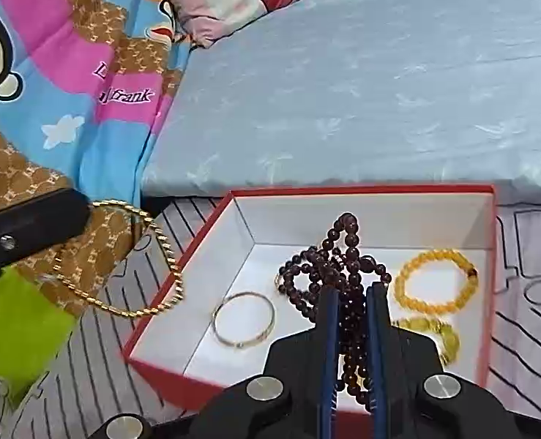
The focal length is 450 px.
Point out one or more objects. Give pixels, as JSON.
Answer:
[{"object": "thin metal bangle", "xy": [243, 319]}, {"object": "yellow bead bracelet", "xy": [435, 281]}, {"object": "gold chain", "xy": [146, 264]}, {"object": "dark maroon bead strand", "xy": [333, 264]}]

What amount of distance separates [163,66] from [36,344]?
483mm

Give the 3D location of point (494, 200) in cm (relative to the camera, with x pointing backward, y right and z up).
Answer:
(-29.0, 15.6, 1.2)

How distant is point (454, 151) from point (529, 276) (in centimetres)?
14.6

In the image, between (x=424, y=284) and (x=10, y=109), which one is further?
(x=10, y=109)

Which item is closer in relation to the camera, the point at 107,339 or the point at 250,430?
the point at 250,430

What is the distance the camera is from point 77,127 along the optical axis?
0.577m

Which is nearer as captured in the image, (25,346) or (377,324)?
(377,324)

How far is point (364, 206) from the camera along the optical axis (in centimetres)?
36.1

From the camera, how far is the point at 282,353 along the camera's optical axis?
0.322 feet

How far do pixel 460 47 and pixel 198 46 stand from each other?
0.573m

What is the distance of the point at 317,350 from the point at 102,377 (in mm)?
334

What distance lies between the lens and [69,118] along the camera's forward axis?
0.586 meters

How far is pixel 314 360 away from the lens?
93mm

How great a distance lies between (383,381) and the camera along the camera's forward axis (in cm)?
8.5

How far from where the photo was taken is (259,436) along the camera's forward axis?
7.5 cm

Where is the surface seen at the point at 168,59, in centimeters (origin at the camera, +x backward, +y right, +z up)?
(-75.6, -18.7, 27.6)

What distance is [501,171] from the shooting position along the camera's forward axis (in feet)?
1.147
